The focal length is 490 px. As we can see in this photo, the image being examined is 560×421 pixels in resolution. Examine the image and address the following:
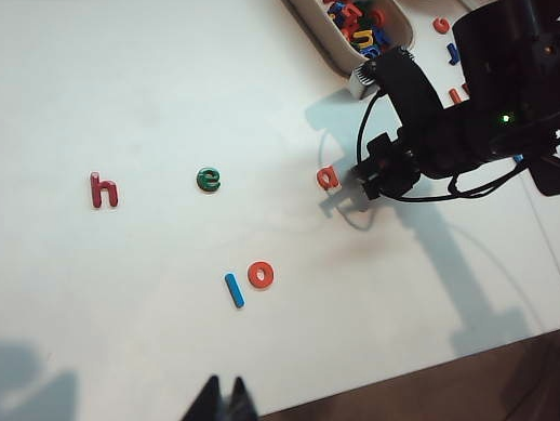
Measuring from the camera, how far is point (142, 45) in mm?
503

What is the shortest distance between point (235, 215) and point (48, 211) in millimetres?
164

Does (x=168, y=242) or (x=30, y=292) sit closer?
(x=30, y=292)

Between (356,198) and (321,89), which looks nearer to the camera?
(356,198)

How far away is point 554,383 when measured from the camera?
4.574 feet

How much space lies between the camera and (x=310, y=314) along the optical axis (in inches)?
18.38

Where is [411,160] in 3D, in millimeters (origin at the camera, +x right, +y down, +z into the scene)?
(121, -46, 453)

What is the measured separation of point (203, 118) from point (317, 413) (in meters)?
0.85

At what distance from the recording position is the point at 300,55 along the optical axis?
0.58 m

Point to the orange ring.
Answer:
(261, 274)

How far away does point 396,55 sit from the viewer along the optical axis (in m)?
0.46

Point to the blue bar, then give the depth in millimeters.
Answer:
(234, 288), 443 millimeters

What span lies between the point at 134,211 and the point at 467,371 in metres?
1.15

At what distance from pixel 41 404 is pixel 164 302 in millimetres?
115

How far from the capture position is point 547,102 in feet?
1.09

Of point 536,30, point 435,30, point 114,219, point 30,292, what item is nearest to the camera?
point 536,30

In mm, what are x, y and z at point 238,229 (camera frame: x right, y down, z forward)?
(-40, 19, 470)

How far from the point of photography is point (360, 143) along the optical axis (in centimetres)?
51.6

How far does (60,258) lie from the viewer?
0.40 metres
